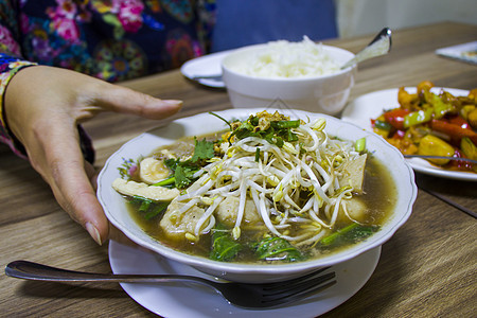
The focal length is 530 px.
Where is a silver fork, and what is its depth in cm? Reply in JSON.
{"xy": [228, 289], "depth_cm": 29.6}
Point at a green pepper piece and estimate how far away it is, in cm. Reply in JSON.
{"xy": [418, 118], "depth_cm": 43.4}
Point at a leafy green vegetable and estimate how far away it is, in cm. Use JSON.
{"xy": [349, 234], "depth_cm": 30.1}
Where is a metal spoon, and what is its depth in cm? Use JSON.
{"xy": [373, 48], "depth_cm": 44.3}
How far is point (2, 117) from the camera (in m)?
0.407
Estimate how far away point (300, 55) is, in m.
0.483
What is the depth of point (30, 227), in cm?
36.7
